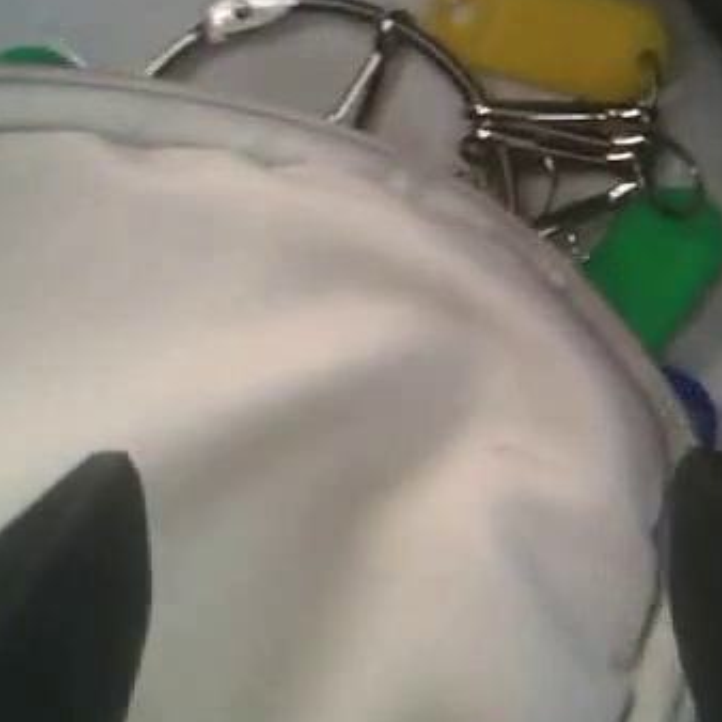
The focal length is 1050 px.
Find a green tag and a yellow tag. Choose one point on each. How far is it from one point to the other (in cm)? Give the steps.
Green tag: pixel (658, 265), depth ≈ 20.3 cm
Yellow tag: pixel (550, 24), depth ≈ 20.2 cm
Difference in the image plane ≈ 5.1 cm
Depth difference = 20.3 - 20.2 = 0.1 cm
Distance = √(difference in the image plane² + depth difference²) = √(5.1² + 0.1²) = 5.1 cm
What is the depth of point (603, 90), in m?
0.202
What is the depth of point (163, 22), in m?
0.201
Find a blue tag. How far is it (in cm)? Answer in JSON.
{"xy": [688, 404], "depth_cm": 19.9}
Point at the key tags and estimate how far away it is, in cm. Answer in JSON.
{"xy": [573, 150], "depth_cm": 20.3}
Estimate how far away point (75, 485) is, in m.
0.105
